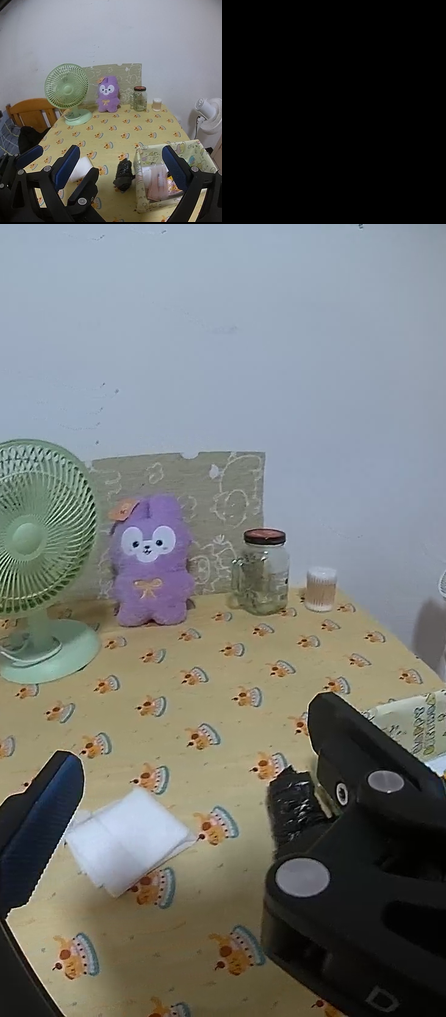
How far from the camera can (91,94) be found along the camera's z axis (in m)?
0.736

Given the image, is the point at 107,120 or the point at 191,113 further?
the point at 191,113

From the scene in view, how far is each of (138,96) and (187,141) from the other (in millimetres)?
405

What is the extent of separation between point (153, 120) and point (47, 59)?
2.758 feet

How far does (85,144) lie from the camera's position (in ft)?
1.380

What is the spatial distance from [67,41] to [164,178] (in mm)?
861

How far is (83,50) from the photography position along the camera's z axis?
0.601 metres

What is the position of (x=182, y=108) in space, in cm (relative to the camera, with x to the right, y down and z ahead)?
(56.2, -2.4, 70.3)

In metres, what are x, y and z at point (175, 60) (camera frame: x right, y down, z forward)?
(0.418, -0.348, 0.560)

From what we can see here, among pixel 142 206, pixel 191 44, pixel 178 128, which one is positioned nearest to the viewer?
pixel 142 206

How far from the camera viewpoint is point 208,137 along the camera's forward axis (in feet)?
2.616

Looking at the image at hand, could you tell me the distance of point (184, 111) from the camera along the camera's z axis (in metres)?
0.712

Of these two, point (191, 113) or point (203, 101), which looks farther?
point (191, 113)

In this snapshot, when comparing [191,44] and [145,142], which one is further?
[191,44]

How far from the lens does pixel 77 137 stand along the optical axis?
467 mm

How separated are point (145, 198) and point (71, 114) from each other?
0.583 m

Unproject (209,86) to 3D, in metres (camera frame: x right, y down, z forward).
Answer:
(0.796, -0.222, 0.576)

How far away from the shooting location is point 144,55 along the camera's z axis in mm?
583

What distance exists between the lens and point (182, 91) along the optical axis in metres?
0.645

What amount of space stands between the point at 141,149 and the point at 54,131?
479 millimetres

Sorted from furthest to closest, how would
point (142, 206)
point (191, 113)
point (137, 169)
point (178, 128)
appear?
point (191, 113)
point (178, 128)
point (137, 169)
point (142, 206)

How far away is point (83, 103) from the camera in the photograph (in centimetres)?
77.1

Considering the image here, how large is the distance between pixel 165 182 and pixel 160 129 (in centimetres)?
29.1
